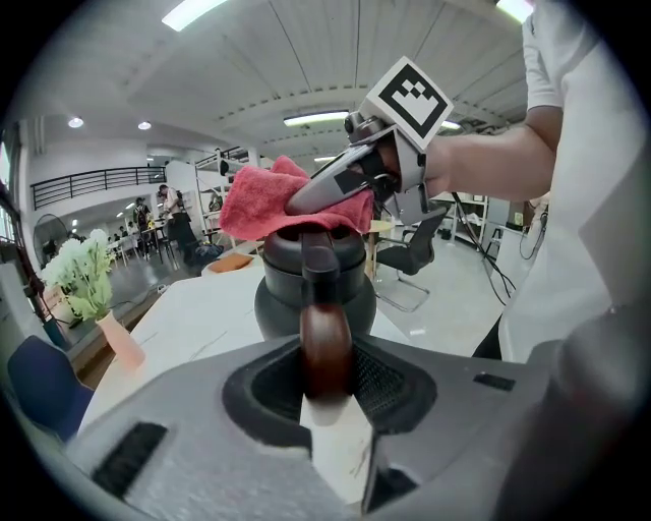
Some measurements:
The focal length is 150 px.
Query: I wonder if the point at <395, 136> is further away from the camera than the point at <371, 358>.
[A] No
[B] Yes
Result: [B]
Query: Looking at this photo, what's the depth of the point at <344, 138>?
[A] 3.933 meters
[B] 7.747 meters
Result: [A]
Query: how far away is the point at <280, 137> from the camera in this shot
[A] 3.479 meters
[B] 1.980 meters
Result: [A]
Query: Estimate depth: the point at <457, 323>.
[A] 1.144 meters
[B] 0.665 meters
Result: [A]
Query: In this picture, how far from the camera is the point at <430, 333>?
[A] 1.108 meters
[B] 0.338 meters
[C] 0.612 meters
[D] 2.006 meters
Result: [A]
